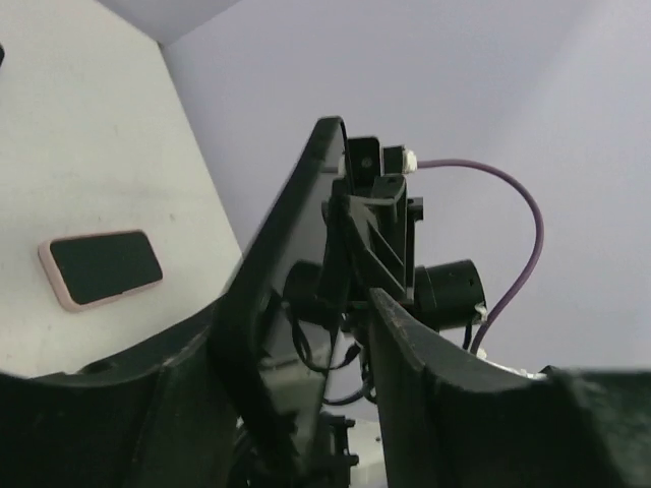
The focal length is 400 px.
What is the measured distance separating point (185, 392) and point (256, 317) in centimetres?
2.2

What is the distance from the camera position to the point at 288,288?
11.3cm

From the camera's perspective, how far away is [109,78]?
0.59 meters

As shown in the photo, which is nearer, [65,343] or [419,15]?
[65,343]

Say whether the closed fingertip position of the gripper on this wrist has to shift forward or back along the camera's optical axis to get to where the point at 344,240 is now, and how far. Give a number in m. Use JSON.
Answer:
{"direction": "forward", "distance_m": 0.049}

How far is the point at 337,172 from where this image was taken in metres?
0.18

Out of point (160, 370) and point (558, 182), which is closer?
point (160, 370)

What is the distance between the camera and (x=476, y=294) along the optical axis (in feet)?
1.05

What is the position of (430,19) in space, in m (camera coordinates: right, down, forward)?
(0.198, -0.421, 0.730)

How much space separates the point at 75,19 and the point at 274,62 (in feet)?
1.13

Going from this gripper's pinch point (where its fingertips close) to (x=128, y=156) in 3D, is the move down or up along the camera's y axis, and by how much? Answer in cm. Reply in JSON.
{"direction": "up", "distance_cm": 14.7}

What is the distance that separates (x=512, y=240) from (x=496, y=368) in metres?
0.75

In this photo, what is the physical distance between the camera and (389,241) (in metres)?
0.26

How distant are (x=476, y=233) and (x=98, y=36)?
0.72 metres

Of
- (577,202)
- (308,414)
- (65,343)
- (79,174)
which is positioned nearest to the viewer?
(308,414)

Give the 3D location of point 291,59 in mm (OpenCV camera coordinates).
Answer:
(-63, -372, 783)

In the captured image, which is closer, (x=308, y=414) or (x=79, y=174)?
(x=308, y=414)

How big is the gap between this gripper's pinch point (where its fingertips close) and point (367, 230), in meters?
0.08

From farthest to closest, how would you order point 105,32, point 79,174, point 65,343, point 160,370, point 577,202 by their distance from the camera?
point 577,202
point 105,32
point 79,174
point 65,343
point 160,370

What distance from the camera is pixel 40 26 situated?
1.609ft

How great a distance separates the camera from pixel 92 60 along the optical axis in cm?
56.5

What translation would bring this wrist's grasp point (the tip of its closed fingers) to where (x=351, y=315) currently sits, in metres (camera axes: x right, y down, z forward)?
(0.024, 0.027, 0.116)

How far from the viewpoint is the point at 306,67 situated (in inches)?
30.64

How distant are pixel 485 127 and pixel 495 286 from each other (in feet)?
0.98

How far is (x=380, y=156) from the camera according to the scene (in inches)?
12.84

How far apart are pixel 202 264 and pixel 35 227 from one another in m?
0.27

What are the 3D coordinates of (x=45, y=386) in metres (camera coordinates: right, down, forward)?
(-0.030, 0.015, 0.043)
